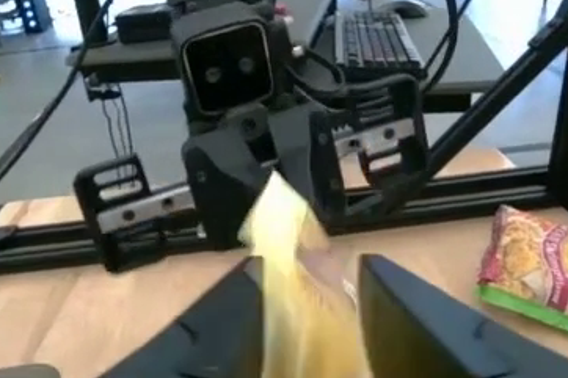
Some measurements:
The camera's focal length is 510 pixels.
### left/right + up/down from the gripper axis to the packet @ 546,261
right by 252 millimetres and down by 170 millimetres

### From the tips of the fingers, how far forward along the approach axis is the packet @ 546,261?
314 millimetres

